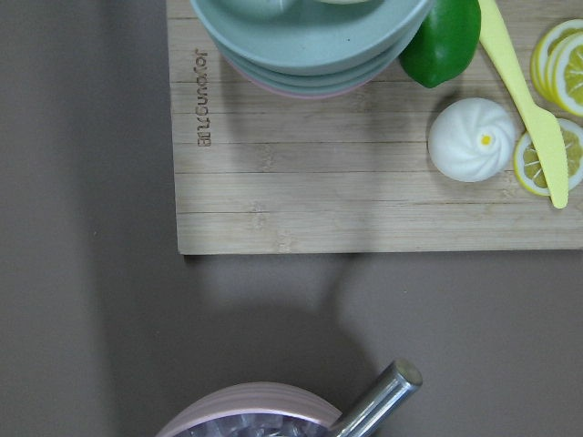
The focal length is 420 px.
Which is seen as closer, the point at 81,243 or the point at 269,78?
the point at 269,78

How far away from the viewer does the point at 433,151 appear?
306 millimetres

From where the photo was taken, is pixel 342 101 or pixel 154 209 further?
pixel 154 209

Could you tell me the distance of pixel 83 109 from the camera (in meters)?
0.33

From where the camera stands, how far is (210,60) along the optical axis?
309 mm

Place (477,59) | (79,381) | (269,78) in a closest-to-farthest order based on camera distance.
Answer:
(269,78)
(477,59)
(79,381)

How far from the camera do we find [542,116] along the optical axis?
0.31m

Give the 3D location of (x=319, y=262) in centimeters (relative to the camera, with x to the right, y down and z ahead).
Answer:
(2.2, 3.7, 34.4)

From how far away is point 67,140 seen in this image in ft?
1.08

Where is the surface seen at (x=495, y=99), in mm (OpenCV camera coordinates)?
(152, -88, 316)

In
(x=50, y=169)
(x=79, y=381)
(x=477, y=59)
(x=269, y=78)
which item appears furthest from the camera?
(x=79, y=381)

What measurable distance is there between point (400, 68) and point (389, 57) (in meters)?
0.10

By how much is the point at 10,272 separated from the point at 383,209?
306 mm

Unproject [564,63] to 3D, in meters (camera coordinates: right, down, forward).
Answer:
(0.194, -0.110, 0.299)

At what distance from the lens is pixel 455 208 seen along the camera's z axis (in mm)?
328

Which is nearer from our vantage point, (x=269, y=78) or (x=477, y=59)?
(x=269, y=78)

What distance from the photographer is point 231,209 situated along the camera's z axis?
326 millimetres

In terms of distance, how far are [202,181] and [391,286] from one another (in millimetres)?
174

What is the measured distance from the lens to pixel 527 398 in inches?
14.22

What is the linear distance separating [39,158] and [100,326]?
144 mm

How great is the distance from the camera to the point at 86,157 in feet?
1.09

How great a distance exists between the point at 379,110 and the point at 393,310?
163 millimetres

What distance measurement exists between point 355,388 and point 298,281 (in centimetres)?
10.6
